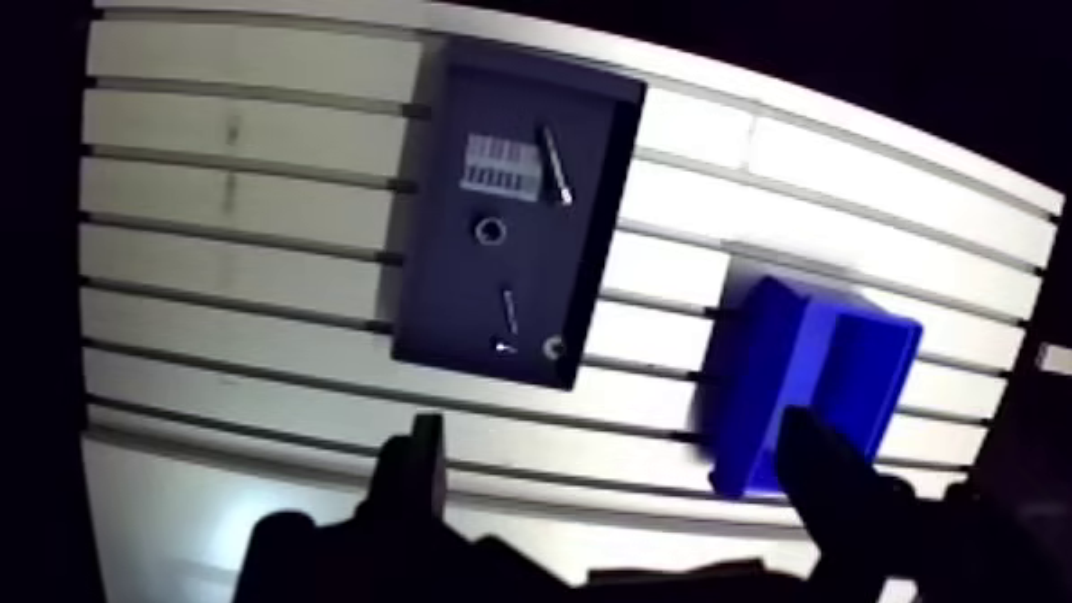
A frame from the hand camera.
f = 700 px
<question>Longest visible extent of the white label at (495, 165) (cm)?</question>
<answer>About 5.2 centimeters.</answer>
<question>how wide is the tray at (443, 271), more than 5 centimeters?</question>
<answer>Yes.</answer>
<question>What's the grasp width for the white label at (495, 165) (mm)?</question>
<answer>About 36 millimeters.</answer>
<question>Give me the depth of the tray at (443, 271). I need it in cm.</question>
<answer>Depth: 45.8 centimeters.</answer>
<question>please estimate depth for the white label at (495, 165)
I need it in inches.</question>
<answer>Somewhere near 17.1 inches.</answer>
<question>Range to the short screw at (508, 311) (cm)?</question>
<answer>Somewhere near 46.5 centimeters.</answer>
